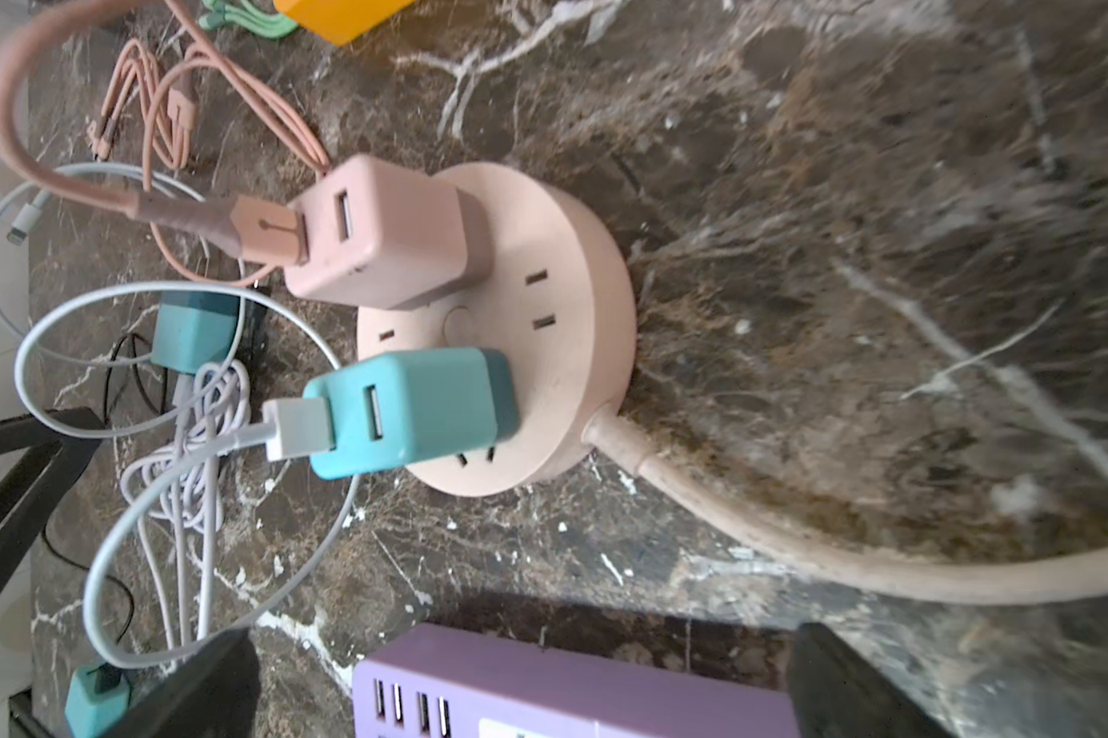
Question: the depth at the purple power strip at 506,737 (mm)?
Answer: Around 158 millimeters.

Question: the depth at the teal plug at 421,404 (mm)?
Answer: Around 128 millimeters.

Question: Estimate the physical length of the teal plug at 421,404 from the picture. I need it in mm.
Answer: Around 50 millimeters.

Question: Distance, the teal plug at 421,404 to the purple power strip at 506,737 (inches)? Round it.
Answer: Around 4 inches.

